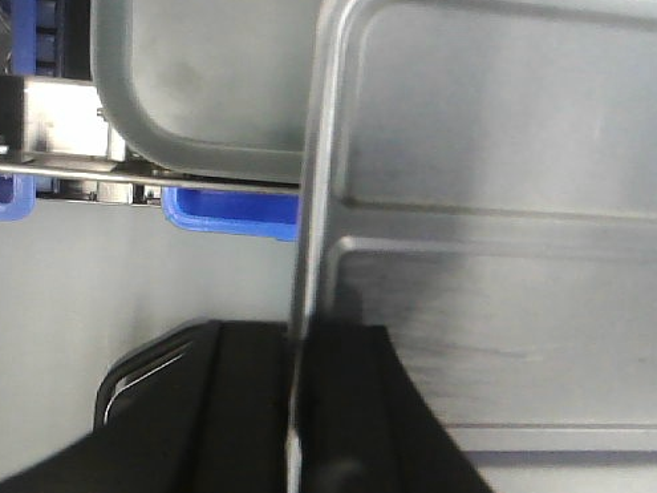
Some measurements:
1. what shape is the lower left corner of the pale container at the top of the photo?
rounded
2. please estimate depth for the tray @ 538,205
0.144 metres
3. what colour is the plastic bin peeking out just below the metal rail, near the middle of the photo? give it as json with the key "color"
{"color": "blue"}
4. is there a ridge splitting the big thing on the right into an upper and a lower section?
yes, there is
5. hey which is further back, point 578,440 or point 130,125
Point 130,125
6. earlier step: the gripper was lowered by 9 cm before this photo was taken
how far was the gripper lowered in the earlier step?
9 cm
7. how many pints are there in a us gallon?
there are 8 pints in a us gallon.
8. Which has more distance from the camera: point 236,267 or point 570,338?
Point 236,267
